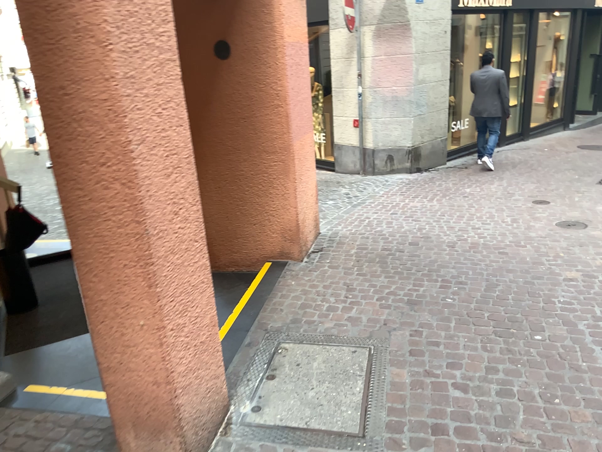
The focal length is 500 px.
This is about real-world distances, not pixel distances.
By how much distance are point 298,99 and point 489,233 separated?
228cm

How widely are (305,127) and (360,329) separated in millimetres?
1963

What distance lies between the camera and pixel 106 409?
239 centimetres

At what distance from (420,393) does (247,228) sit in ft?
7.53

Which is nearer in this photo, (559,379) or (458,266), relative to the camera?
(559,379)

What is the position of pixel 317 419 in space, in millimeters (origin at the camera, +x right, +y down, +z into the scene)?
(99, 881, 2281)

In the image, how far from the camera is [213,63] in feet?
12.8

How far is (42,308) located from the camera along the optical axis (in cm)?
398

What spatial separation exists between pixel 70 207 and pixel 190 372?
0.77m

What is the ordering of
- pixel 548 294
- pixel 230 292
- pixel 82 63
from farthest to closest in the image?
pixel 230 292, pixel 548 294, pixel 82 63

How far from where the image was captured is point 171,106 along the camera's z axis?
70.9 inches

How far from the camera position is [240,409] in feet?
7.78

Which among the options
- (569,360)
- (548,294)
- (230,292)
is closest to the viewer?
(569,360)

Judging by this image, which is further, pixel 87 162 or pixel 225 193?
pixel 225 193

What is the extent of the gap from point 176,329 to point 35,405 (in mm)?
1165

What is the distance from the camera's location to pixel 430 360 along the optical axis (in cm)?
271

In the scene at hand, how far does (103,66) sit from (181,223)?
0.62 meters

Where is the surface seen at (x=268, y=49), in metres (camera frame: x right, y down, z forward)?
(-0.21, -1.33, 3.76)

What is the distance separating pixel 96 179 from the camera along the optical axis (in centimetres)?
165

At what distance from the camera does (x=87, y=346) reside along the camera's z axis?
11.1 feet

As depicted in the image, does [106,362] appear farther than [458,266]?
No

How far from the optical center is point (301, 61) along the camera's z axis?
13.3ft

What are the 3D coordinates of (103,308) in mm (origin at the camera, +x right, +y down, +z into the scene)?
(-701, 299, 1817)
